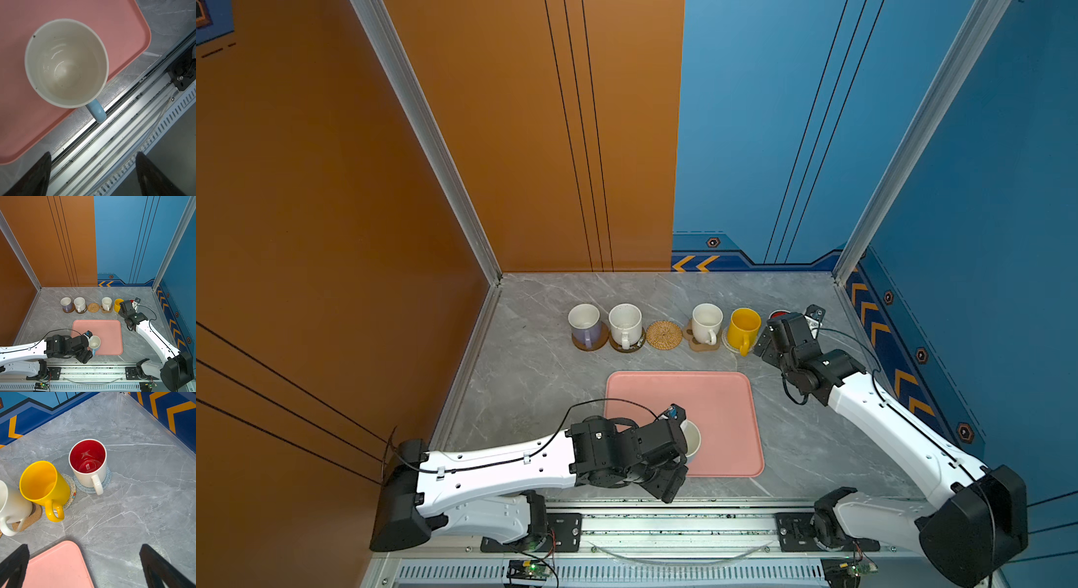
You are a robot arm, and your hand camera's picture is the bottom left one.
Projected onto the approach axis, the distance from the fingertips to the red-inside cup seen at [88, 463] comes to 236 millimetres.
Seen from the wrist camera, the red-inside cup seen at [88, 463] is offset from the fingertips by 10 millimetres to the right.
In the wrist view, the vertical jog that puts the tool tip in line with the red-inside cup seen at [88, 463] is 5 millimetres up.
